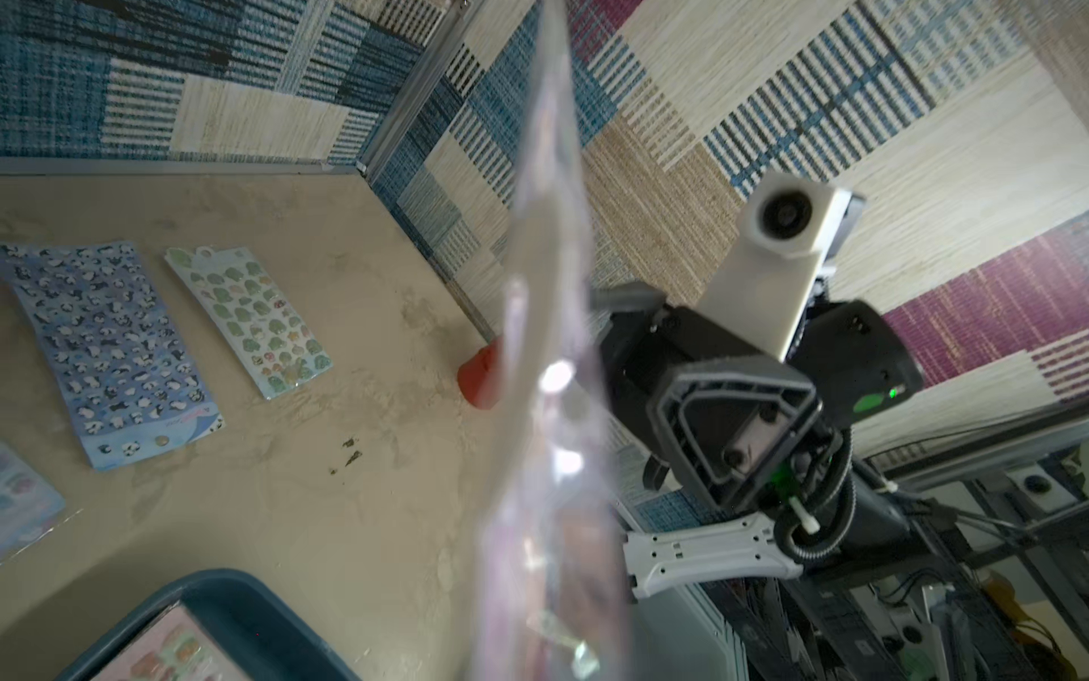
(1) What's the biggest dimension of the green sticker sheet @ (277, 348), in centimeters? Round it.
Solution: around 20 centimeters
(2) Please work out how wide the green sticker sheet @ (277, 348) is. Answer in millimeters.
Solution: roughly 85 millimeters
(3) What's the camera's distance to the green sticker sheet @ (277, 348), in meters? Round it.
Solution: 0.47 meters from the camera.
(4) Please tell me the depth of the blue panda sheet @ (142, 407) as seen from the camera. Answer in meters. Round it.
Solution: Roughly 0.35 meters from the viewpoint.
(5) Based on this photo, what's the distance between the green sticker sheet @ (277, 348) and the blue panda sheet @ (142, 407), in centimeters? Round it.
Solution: Roughly 14 centimeters in a straight line.
